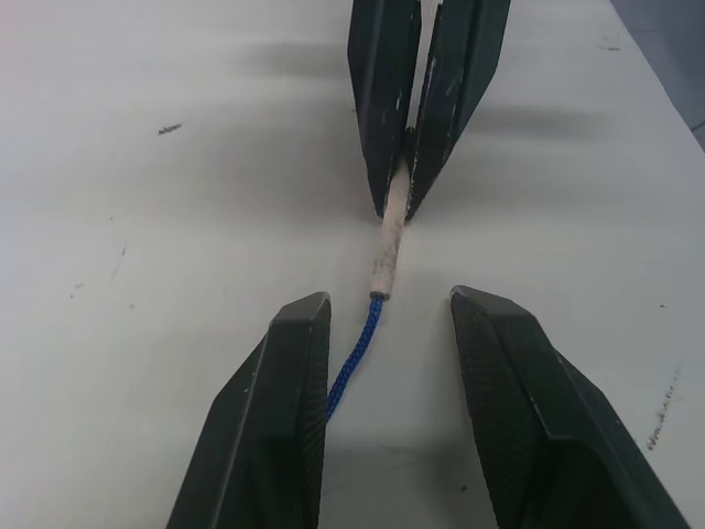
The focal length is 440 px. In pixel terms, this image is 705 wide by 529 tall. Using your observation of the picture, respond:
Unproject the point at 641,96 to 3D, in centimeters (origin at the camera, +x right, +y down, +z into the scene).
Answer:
(9.8, -5.6, 14.6)

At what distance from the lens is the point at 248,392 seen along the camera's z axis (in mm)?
67

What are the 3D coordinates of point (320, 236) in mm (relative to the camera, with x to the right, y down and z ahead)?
(-9, -7, 115)

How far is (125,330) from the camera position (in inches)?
4.05

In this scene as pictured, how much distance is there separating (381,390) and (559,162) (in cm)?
8.7

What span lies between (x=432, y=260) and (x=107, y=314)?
0.267 feet

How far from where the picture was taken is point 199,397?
3.67 inches

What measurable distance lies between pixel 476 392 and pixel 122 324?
8.2 cm

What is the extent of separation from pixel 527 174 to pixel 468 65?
4.2 centimetres

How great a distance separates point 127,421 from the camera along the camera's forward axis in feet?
0.300

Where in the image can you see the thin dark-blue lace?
[355, 358]

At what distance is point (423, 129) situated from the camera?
100 millimetres

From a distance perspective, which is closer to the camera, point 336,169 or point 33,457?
point 33,457

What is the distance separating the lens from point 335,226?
0.116 meters

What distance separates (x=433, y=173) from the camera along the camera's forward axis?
10.4 cm

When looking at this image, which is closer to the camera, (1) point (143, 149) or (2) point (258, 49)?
(1) point (143, 149)

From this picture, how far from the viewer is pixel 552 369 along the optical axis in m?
0.065

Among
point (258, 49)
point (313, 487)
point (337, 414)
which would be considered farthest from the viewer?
point (258, 49)
